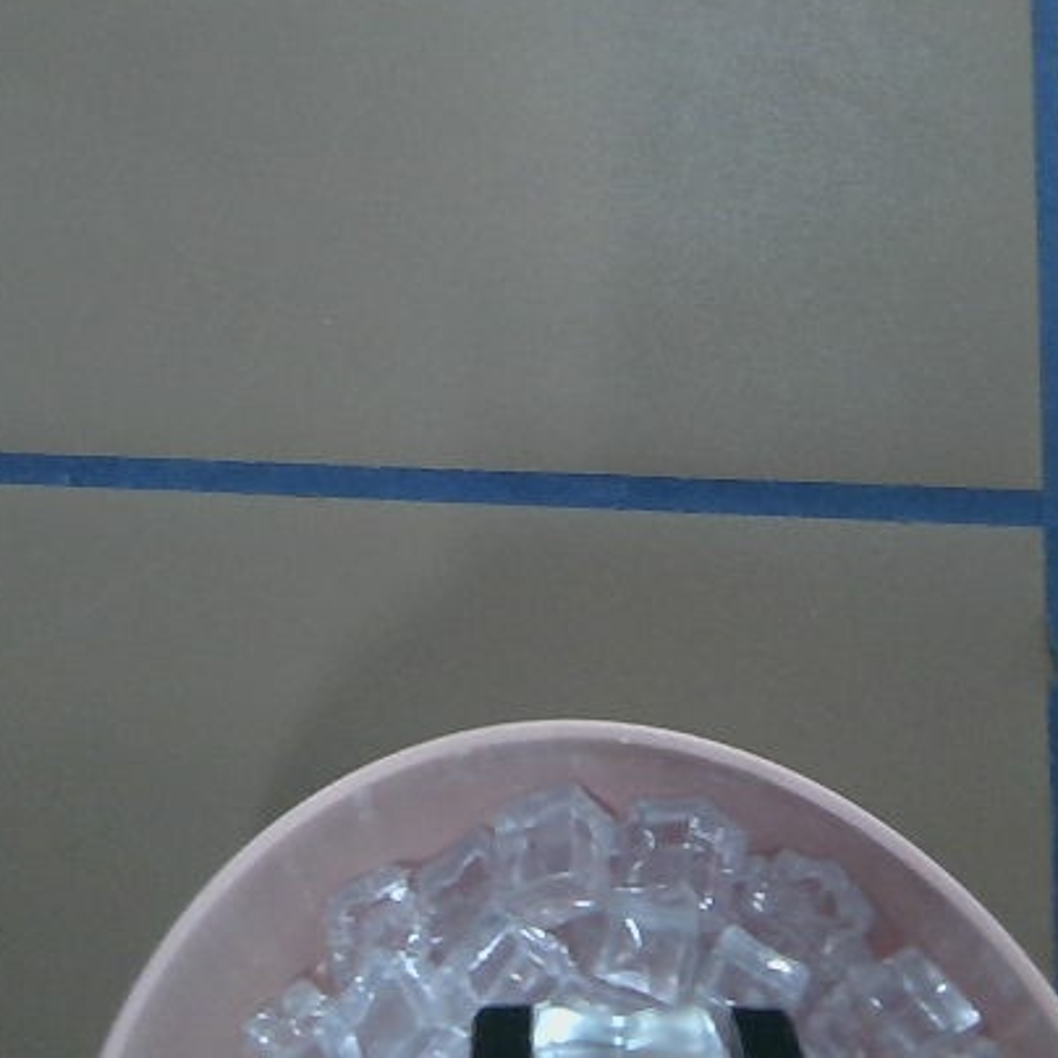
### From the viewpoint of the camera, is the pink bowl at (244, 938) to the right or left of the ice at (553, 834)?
left

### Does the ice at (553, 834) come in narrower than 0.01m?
no

